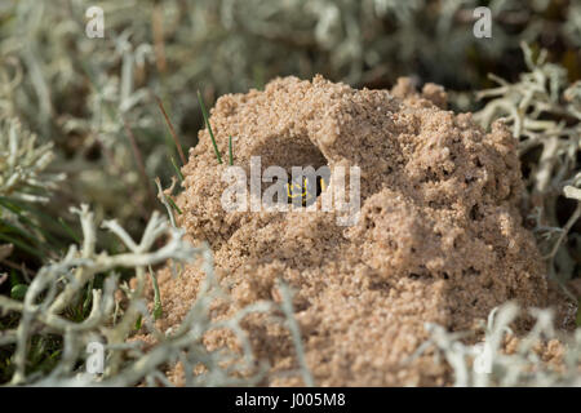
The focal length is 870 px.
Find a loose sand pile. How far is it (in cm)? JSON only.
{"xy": [390, 247], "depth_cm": 9.2}
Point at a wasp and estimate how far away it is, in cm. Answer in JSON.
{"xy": [305, 190], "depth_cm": 9.9}
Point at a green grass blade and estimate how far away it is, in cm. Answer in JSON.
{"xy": [209, 127], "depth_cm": 10.0}
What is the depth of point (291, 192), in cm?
9.9
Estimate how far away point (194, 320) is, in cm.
8.6
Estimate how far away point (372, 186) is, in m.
0.096
